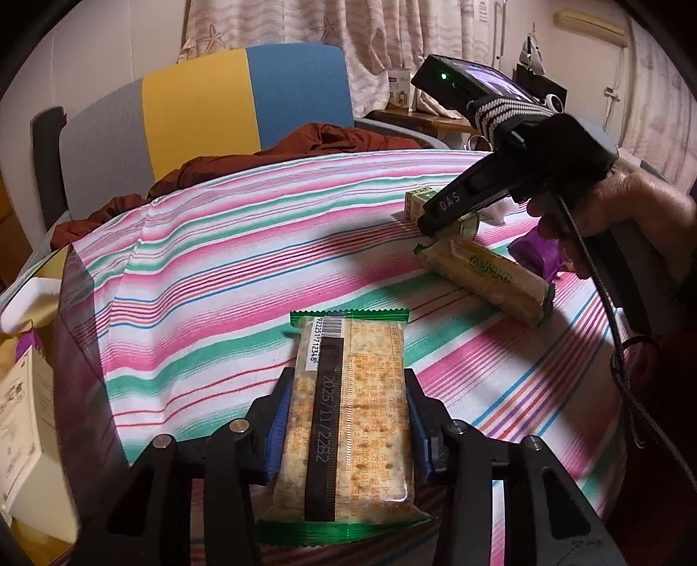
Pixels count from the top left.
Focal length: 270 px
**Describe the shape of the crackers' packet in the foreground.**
Rectangular, with crimped ends

**How far is it from the purple packet located at 538,253 over to the striped tablecloth located at 218,261? (Unit: centimeters)**
About 27.7 cm, straight-line.

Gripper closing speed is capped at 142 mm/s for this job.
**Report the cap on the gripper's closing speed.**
The gripper's closing speed is capped at 142 mm/s.

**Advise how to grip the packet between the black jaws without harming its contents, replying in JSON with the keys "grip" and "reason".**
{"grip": "close gently on both sides and lift slowly", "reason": "the crackers inside could crumble if squeezed hard"}

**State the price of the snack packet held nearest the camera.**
Can't tell from the photo.

